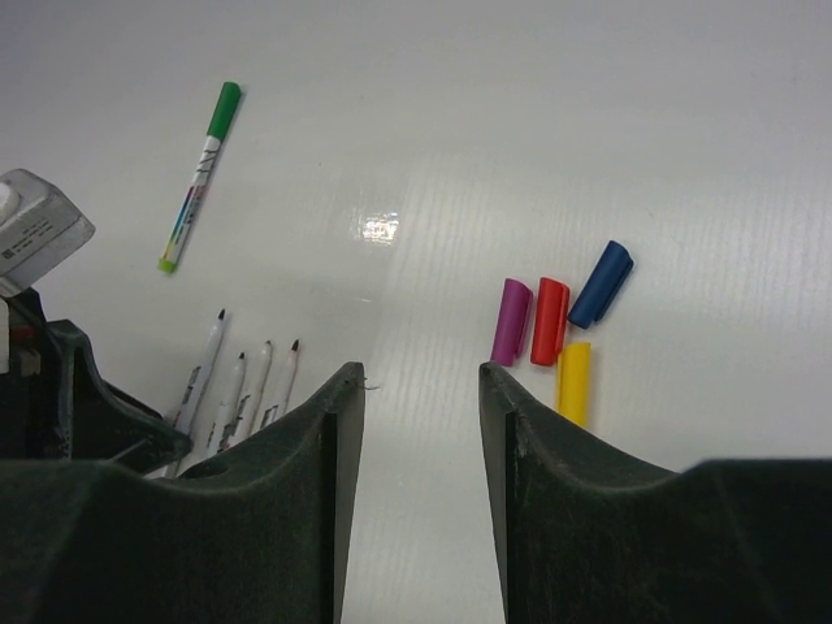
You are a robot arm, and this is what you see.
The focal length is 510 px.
- Would the green cap @ (229, 96) need a longer hook than the magenta cap @ (515, 306) to pull it in to the camera? Return JSON.
- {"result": "yes"}
- Which is nearer the right edge of the frame, the blue cap @ (614, 267) or the green cap @ (229, 96)? Return JSON.
- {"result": "the blue cap"}
- Would the blue cap @ (614, 267) lead if the blue cap @ (614, 267) and the green cap @ (229, 96) got reeled in toward the camera together? Return JSON.
- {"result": "yes"}
- After a quarter turn clockwise of the image, which of the blue cap @ (614, 267) or the green cap @ (229, 96) lies closer to the left edge? Return JSON.
- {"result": "the blue cap"}
- In a photo editor, should I drag the magenta cap @ (515, 306) left or right to bring it horizontally closer to the green cap @ (229, 96)? Return JSON.
- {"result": "left"}
- Someone who gets it wrong says the blue cap @ (614, 267) is on which side of the gripper in the camera view, right or left? Return JSON.
- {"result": "left"}
